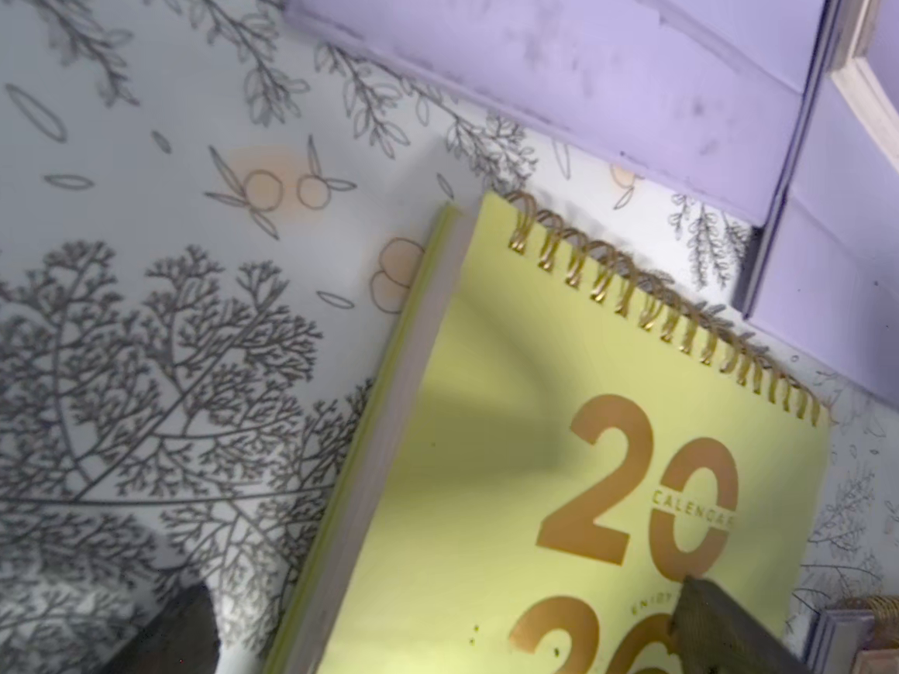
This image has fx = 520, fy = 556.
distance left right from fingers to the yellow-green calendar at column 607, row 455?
Right 1.6 inches
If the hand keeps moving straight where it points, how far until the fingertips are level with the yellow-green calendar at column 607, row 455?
Approximately 1.4 inches
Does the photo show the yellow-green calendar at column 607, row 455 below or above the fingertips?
Above
